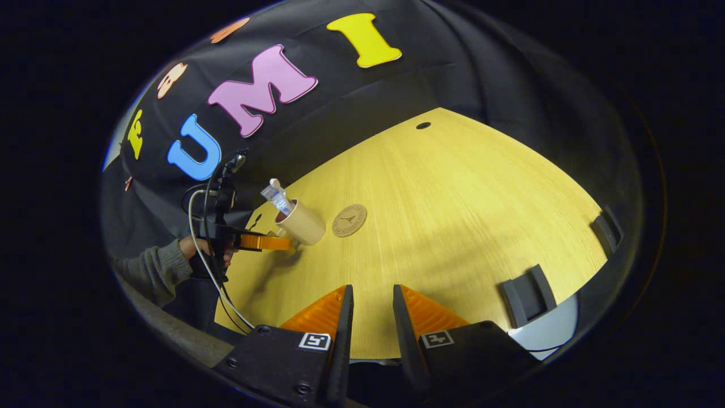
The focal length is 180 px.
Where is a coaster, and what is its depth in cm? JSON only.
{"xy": [348, 221], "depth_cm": 39.4}
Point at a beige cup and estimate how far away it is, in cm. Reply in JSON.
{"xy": [303, 224], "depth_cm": 38.0}
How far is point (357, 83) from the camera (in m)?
0.503
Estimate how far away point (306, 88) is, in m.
0.480
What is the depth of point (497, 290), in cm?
14.6
